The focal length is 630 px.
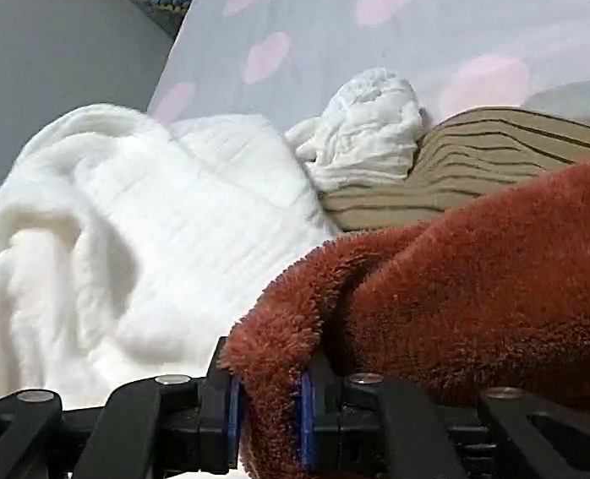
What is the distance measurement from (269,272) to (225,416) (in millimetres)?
109

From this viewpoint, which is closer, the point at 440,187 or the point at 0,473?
the point at 0,473

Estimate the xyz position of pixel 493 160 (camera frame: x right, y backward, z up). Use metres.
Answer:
(0.090, -0.271, 0.035)

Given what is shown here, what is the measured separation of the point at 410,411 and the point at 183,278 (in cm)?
13.3

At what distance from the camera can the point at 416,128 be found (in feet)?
1.069

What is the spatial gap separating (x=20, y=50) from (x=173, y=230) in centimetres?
145.9

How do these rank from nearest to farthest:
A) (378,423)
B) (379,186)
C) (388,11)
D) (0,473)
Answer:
(0,473)
(378,423)
(379,186)
(388,11)

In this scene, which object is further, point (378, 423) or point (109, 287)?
point (109, 287)

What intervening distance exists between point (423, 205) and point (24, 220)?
16.7cm

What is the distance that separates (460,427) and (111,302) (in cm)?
15.2

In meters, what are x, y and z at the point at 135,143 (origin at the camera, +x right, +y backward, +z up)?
(-0.072, -0.271, 0.043)

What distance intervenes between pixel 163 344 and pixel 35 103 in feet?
4.784

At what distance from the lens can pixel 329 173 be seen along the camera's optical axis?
0.301 meters

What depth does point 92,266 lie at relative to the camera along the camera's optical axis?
0.220 metres

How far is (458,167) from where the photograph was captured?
0.274 meters

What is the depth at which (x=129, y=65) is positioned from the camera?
65.75 inches

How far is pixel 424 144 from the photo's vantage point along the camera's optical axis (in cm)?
31.7

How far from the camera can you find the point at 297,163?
25.9cm

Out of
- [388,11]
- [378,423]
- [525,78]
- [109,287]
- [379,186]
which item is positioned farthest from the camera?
[388,11]

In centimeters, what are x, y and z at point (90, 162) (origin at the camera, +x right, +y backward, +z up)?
(-9.1, -26.4, 3.3)

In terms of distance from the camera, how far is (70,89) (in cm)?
153.3

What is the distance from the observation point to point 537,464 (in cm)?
7.2

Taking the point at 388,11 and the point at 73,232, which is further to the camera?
the point at 388,11
